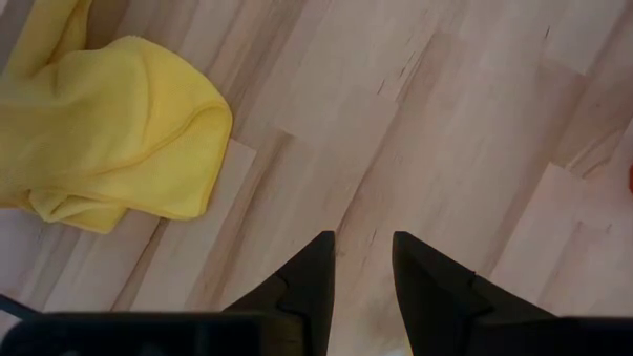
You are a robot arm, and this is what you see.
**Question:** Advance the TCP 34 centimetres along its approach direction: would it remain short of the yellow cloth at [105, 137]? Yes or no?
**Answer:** No.

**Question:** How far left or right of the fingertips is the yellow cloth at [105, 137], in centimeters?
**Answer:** 20.0 left

